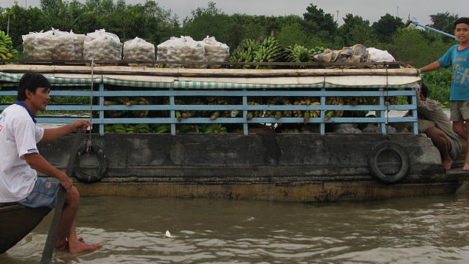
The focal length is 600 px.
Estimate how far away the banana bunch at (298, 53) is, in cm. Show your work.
Edge pixels: (285, 52), (314, 54)
Actual size ≈ 35.9 cm
Size in the image = √((314 − 285)² + (54 − 52)²) = 29 px
Distance = focal length × actual size ÷ size in the image = 600 × 35.9 ÷ 29 = 742.8 cm
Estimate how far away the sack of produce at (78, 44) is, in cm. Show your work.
Edge pixels: (77, 33), (81, 60)
Actual size ≈ 32.9 cm
Size in the image = √((81 − 77)² + (60 − 33)²) = 27 px
Distance = focal length × actual size ÷ size in the image = 600 × 32.9 ÷ 27 = 731.1 cm
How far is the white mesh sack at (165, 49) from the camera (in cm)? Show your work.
Edge pixels: (172, 36), (161, 63)
Actual size ≈ 35.2 cm
Size in the image = √((172 − 161)² + (63 − 36)²) = 29 px
Distance = focal length × actual size ÷ size in the image = 600 × 35.2 ÷ 29 = 728.3 cm
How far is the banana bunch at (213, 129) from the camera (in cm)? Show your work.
Edge pixels: (202, 128), (226, 128)
Actual size ≈ 29.5 cm
Size in the image = 226 − 202 = 24 px
Distance = focal length × actual size ÷ size in the image = 600 × 29.5 ÷ 24 = 737.5 cm
